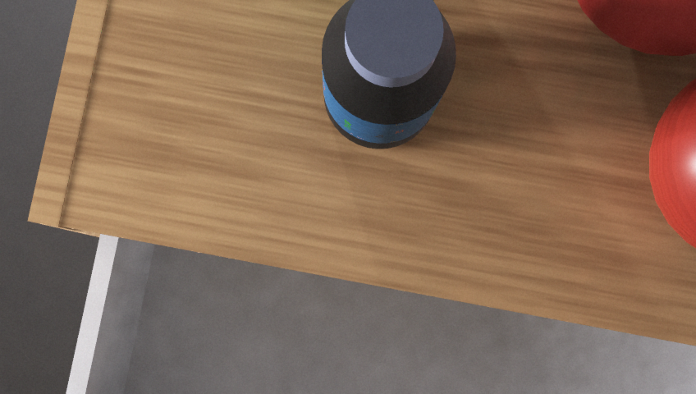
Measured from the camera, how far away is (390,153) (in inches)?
14.65

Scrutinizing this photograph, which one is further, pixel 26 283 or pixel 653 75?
pixel 26 283

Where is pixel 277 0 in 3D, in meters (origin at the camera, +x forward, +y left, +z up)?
(0.378, 0.029, 0.080)

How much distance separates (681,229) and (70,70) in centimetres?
24.3

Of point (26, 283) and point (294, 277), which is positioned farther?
point (26, 283)

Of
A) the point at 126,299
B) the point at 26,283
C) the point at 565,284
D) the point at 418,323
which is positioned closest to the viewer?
the point at 565,284

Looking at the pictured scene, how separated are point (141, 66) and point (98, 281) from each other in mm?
95

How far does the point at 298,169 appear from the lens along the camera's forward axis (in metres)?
0.371

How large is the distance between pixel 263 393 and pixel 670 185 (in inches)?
9.36

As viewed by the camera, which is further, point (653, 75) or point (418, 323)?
point (418, 323)

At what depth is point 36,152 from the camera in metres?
0.966

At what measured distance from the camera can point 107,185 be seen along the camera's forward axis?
36.9 cm

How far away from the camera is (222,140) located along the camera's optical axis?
37.2cm

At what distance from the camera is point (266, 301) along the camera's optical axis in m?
0.478

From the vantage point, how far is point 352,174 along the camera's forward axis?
37.1 cm

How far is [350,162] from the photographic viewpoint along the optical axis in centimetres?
37.1

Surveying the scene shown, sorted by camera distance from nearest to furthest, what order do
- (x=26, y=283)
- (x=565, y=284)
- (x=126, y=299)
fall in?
(x=565, y=284), (x=126, y=299), (x=26, y=283)

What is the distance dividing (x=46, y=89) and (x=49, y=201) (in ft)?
2.122

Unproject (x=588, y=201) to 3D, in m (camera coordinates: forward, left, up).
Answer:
(0.371, -0.096, -0.002)

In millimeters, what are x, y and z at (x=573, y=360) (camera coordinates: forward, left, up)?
(477, -116, -84)

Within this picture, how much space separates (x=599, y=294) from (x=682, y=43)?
10.2 cm

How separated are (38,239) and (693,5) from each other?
783mm

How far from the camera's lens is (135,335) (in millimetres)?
475
